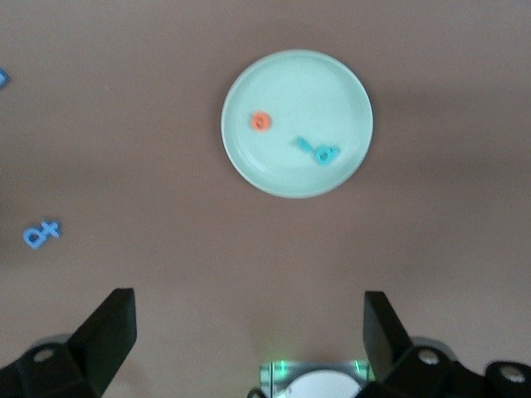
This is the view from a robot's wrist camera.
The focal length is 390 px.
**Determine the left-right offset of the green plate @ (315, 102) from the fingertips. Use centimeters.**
right: 6.2 centimeters

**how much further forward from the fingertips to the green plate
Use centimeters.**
36.7 centimeters

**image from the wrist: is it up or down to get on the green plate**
up

